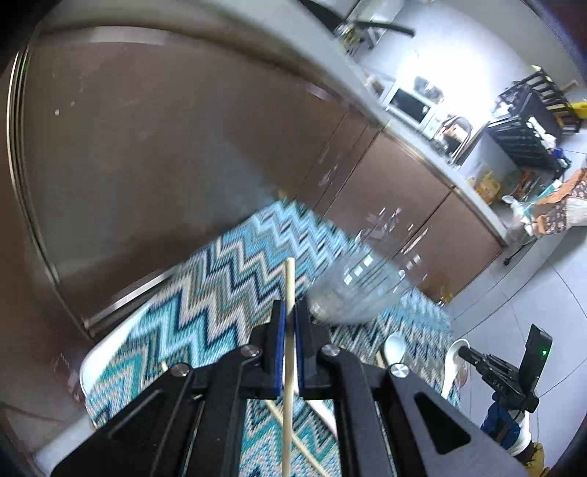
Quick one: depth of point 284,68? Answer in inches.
Approx. 7.9 inches.
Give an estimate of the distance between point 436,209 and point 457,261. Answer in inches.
Approx. 12.1 inches.
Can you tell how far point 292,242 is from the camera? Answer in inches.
Approx. 17.0 inches.
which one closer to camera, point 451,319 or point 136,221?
Point 136,221.
